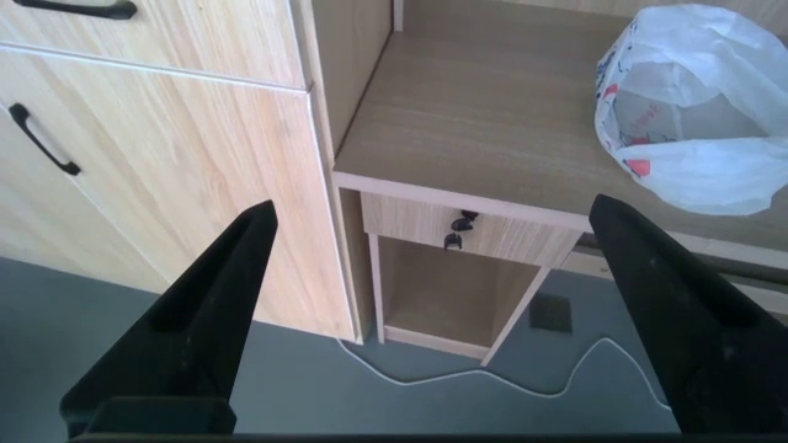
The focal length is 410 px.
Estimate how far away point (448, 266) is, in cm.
107.2
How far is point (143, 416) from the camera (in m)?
0.064
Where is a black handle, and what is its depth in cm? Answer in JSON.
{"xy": [72, 171], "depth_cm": 61.5}
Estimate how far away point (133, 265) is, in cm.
93.1
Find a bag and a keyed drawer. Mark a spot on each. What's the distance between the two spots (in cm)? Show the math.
Bag: pixel (691, 117), depth: about 55.9 cm
Keyed drawer: pixel (510, 239), depth: about 54.8 cm
Gap across the image: about 30.7 cm
Depth gap = 55.9 - 54.8 = 1.1 cm
Distance = sqrt(gap across the image^2 + depth gap^2) = sqrt(30.7^2 + 1.1^2) = 30.7 cm
